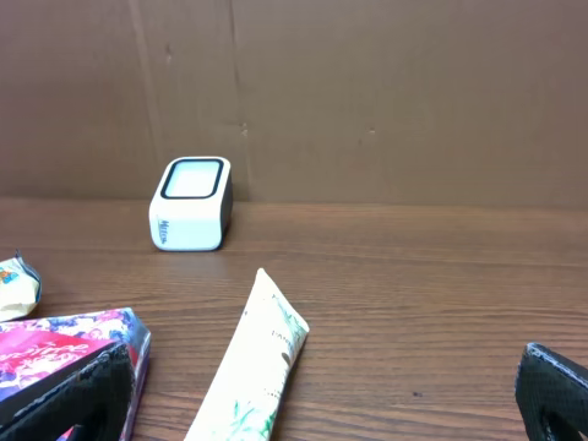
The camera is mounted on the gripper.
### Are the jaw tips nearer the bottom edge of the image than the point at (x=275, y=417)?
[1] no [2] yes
[1] no

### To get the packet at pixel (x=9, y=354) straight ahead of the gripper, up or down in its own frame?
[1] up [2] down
[2] down

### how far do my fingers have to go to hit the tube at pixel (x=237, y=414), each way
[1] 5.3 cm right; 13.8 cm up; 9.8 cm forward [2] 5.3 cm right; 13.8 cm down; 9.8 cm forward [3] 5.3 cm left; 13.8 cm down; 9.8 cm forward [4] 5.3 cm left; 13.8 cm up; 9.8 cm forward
[3] 5.3 cm left; 13.8 cm down; 9.8 cm forward

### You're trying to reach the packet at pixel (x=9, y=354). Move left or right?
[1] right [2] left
[2] left

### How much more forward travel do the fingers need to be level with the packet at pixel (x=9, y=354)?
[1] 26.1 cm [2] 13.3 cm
[2] 13.3 cm

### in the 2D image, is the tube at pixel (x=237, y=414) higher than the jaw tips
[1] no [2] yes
[1] no

